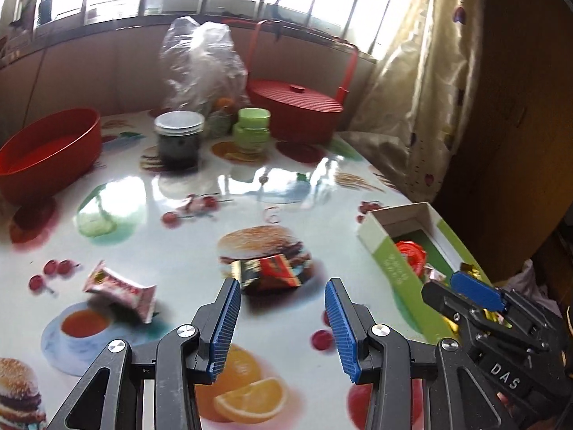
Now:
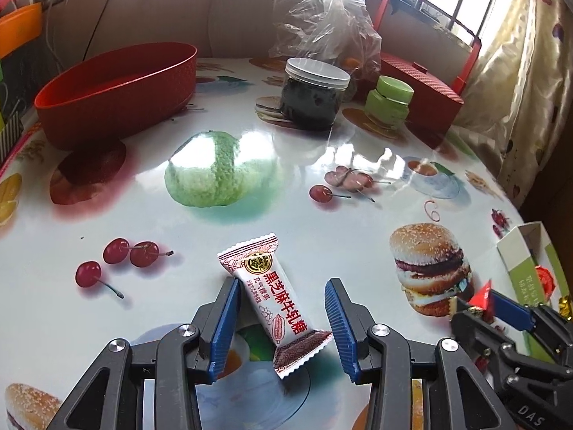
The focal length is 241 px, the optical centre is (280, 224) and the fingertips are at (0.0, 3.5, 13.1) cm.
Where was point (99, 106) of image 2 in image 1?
[34, 173]
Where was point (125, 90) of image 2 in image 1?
[50, 161]
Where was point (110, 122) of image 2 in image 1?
[43, 184]
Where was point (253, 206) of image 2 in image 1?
[123, 233]
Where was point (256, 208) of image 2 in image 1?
[124, 234]
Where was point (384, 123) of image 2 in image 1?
[248, 149]
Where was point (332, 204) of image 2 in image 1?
[176, 224]
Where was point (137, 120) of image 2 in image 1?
[60, 181]
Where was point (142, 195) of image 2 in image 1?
[64, 232]
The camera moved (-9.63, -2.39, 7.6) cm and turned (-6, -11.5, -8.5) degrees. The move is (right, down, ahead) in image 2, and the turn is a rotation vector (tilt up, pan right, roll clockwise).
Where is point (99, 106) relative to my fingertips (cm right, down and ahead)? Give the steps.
Same point in image 1: (34, 173)
Lens distortion: too large to triangulate
Depth by eye ≈ 14.3 cm
Right of the camera ≈ -15.4 cm
Down from the camera ≈ -10.0 cm
From the fingertips = (right, down, depth) - fingertips = (-15.4, -10.0, 14.3) - (0.0, 3.5, 13.1) = (-15.4, -13.5, 1.2) cm
Would closing now pinch that exact spot? no
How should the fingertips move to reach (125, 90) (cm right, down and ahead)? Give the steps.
Same point in image 1: (50, 161)
Lens distortion: too large to triangulate
Depth by eye ≈ 15.0 cm
Right of the camera ≈ -13.1 cm
Down from the camera ≈ -11.3 cm
From the fingertips = (right, down, depth) - fingertips = (-13.1, -11.3, 15.0) - (0.0, 3.5, 13.1) = (-13.1, -14.8, 1.9) cm
Would closing now pinch that exact spot? no
